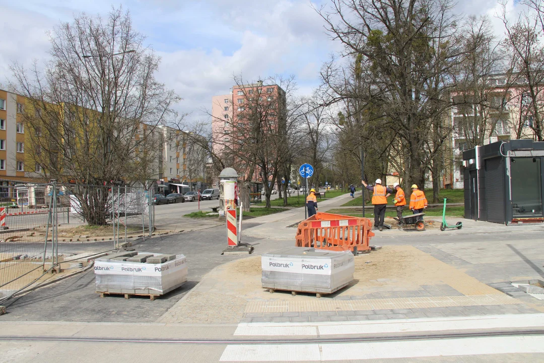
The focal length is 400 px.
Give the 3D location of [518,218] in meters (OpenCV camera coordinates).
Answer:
(9.71, 1.46, 15.60)

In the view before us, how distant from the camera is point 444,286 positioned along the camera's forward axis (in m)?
7.21

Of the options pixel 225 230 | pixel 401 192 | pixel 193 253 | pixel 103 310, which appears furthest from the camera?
pixel 225 230

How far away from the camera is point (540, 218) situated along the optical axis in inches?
619

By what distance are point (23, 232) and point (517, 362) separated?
1192 centimetres

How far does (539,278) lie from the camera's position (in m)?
7.48

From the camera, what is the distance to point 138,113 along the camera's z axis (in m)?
18.4

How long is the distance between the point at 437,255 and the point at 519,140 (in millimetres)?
8361

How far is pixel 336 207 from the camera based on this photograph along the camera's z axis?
3331 centimetres

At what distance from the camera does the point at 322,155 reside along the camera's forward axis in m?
47.0

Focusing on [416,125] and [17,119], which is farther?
[416,125]

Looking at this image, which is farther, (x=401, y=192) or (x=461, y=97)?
(x=461, y=97)

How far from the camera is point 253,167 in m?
30.0

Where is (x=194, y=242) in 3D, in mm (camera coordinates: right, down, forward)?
(-2867, 2270, 14688)

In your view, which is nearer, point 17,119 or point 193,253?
point 193,253

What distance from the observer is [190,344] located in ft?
16.4

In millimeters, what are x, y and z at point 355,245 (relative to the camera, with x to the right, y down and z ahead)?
(2265, 1721, 10695)

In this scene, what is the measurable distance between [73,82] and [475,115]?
27947 mm

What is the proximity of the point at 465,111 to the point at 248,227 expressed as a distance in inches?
765

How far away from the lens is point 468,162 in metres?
18.0

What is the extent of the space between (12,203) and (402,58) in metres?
20.6

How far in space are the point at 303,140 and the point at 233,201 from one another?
75.3ft

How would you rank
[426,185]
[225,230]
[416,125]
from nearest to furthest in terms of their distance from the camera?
[225,230] → [416,125] → [426,185]
